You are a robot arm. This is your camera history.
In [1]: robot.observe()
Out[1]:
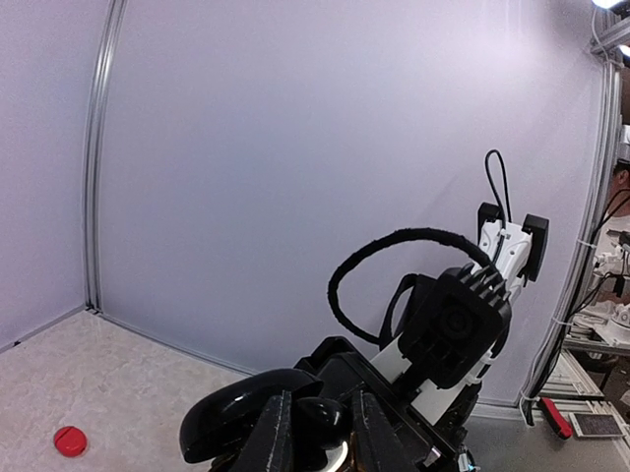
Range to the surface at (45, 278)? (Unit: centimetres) approximately 59.8 cm
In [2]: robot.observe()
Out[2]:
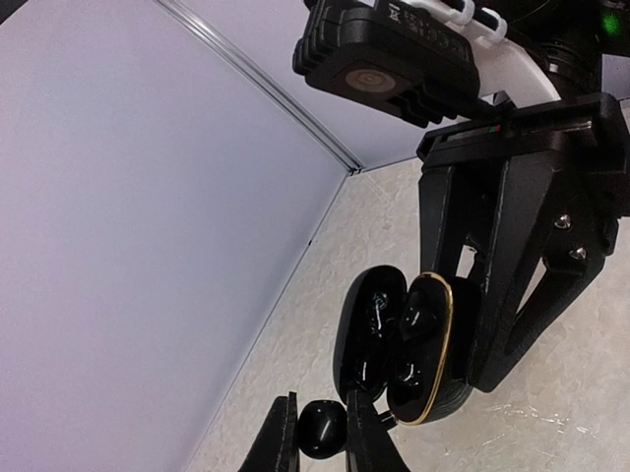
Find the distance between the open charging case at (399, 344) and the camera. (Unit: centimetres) approximately 11.5 cm
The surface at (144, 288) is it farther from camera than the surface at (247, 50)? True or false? false
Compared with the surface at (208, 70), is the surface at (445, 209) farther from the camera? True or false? false
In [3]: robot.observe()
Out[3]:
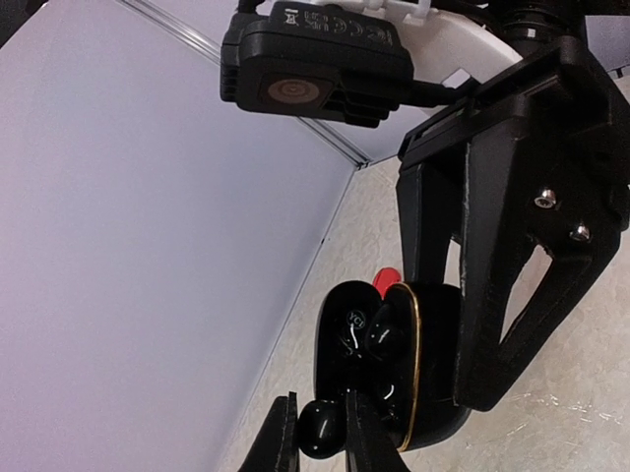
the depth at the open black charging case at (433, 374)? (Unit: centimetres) approximately 8.8 cm
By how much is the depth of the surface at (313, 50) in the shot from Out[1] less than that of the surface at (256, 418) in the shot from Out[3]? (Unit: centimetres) 8.2 cm
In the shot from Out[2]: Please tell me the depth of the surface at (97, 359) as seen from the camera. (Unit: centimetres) approximately 57.1 cm
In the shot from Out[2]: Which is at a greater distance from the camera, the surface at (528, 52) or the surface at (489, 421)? the surface at (489, 421)
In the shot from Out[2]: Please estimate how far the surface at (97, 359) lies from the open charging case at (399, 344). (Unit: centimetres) approximately 68.4 cm
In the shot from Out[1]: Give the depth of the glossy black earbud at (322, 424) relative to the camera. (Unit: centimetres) approximately 7.9 cm
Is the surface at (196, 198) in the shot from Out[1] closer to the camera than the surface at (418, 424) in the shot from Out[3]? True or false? false
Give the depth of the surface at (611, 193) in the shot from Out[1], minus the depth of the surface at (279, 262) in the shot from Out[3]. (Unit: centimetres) -34.6 cm
